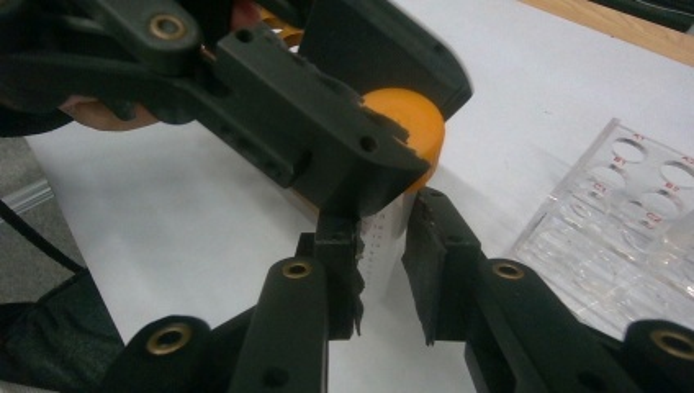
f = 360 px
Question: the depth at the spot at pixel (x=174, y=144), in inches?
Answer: 12.0 inches

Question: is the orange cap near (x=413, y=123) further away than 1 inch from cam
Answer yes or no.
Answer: yes

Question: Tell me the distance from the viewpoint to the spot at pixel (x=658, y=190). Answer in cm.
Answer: 17.3 centimetres

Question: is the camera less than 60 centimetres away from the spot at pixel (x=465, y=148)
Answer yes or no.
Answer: yes

